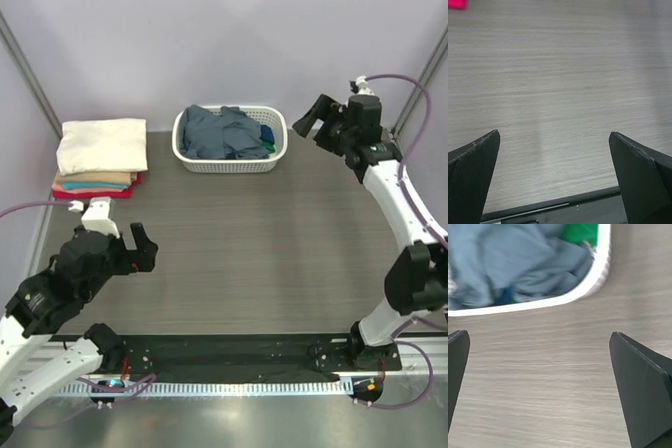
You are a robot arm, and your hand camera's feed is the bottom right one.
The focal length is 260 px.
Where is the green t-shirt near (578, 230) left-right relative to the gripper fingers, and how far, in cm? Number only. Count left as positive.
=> -5.8
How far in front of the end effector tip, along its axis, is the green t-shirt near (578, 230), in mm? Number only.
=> 270
